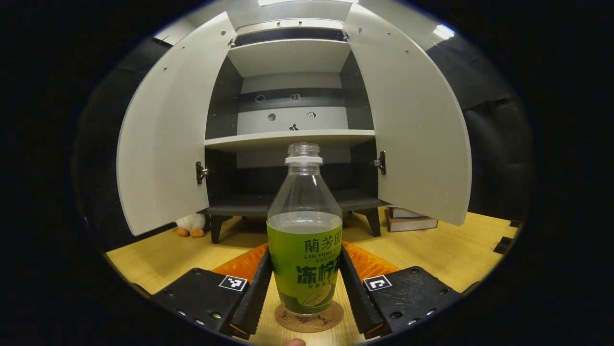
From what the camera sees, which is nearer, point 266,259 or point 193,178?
point 266,259

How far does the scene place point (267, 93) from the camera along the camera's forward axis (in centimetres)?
58.6

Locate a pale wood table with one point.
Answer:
[431, 250]

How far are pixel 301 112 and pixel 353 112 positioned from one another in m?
0.22

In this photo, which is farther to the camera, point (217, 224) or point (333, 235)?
point (217, 224)

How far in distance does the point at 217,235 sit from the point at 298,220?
39.1cm

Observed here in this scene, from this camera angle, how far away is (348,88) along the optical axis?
0.53 metres

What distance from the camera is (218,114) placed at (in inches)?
15.70

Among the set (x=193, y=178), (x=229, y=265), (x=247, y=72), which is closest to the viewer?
(x=229, y=265)

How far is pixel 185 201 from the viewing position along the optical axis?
0.24 meters

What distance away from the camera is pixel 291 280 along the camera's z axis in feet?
0.30

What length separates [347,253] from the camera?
0.11 m

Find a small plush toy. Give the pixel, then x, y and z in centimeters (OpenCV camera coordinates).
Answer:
(191, 225), at (-39.2, 18.3, 37.2)

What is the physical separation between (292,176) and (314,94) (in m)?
0.64

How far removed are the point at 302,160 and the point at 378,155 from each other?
0.31 m

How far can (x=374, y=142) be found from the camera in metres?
0.38

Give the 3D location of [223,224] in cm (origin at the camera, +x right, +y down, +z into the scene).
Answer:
(-34.3, 21.6, 51.9)

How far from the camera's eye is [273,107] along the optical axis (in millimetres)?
597

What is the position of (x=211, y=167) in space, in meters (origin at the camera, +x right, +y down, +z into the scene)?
(-0.272, -0.025, 0.364)
